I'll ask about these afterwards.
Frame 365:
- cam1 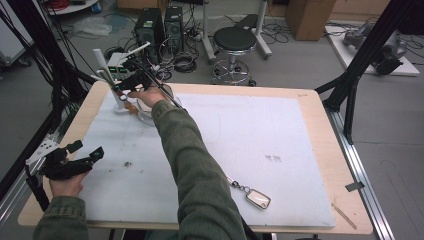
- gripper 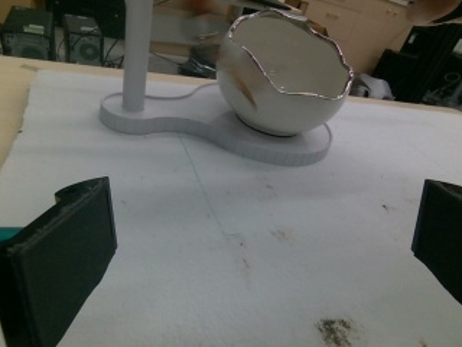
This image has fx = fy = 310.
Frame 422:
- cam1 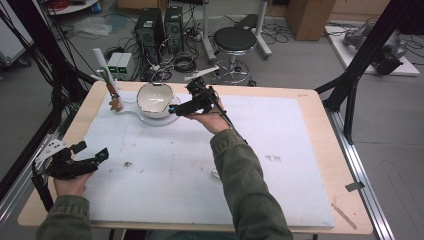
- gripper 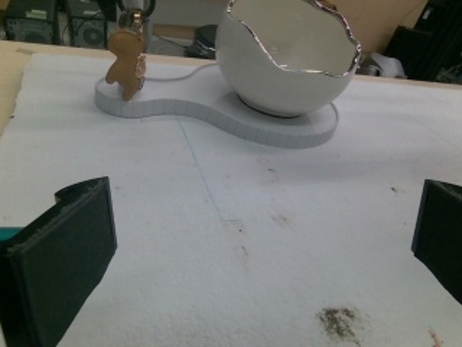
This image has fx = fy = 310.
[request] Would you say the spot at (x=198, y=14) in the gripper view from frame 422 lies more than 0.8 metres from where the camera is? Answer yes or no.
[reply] yes
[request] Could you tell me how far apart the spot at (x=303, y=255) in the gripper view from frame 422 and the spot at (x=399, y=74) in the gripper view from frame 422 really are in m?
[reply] about 2.513 metres
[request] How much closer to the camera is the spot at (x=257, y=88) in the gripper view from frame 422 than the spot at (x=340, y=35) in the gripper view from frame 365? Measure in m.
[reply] 2.688 metres
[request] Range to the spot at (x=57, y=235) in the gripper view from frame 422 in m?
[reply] about 0.061 metres
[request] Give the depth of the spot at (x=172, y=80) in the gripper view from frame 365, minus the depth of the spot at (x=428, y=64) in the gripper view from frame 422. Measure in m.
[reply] -0.896 metres
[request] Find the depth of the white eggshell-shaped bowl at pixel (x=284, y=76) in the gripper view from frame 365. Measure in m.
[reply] about 0.367 metres
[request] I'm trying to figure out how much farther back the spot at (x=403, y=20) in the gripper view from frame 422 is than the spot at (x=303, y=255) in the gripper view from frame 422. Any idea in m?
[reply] about 2.908 metres
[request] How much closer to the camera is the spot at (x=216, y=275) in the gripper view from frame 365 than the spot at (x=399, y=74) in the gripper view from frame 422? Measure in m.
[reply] 2.087 metres
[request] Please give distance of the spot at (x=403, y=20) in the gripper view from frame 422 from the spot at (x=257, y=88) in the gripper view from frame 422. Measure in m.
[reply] about 3.613 metres
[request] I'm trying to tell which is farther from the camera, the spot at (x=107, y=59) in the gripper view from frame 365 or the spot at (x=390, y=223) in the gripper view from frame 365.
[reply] the spot at (x=107, y=59) in the gripper view from frame 365
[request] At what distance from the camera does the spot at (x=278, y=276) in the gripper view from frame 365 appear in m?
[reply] about 0.193 metres
